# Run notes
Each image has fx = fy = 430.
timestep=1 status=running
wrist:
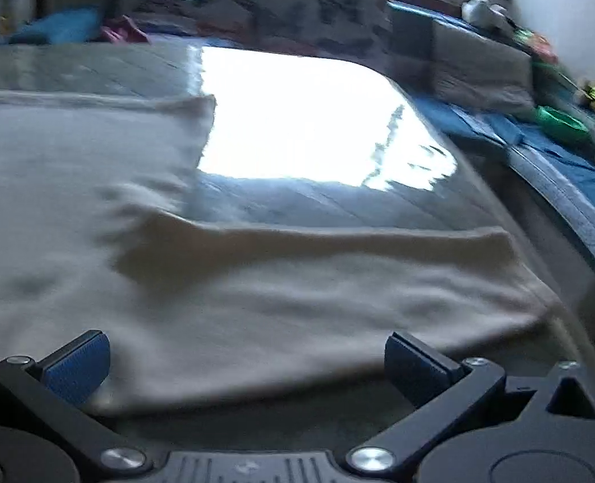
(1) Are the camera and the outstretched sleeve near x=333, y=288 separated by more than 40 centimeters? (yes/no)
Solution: no
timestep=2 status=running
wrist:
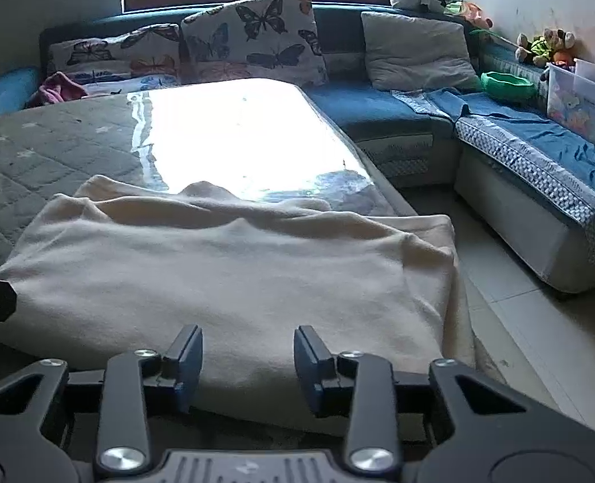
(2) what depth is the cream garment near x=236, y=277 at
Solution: approx. 22.8 centimeters
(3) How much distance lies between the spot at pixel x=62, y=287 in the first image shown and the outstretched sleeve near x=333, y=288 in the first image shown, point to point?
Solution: approx. 13.1 centimeters
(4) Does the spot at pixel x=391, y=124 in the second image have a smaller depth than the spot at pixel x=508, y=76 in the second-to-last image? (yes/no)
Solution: yes
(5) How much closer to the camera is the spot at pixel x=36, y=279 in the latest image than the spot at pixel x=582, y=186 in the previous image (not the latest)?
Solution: 111.2 centimeters
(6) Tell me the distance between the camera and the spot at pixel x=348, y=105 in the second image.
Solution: approx. 163.4 centimeters
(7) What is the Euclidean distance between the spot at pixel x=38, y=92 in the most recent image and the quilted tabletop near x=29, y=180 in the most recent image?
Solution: approx. 134.1 centimeters
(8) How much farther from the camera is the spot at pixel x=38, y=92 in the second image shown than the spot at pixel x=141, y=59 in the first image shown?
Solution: 86.8 centimeters
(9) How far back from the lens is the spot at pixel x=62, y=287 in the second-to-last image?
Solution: approx. 17.3 centimeters
